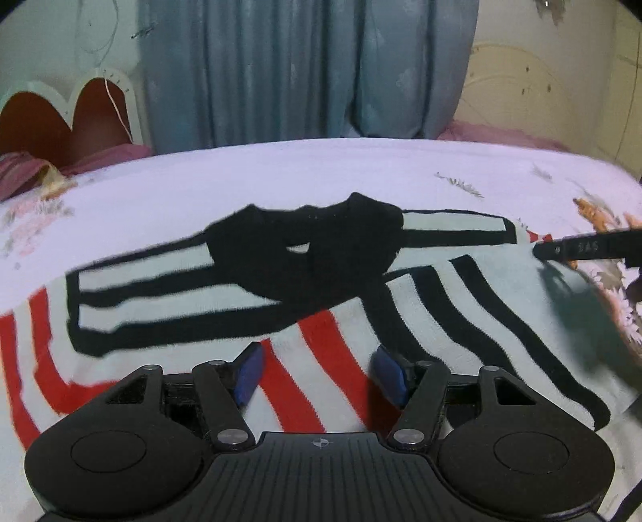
Query: At what distance from the camera does pixel (289,58) appear? I need it in m.
Result: 1.058
Query: What's the length of the vector from pixel (311,269) to pixel (391,83)? I need it in m.
Result: 1.387
Query: Between pixel (289,58) and pixel (507,186), what's the distance? I need it in m.
Result: 1.184
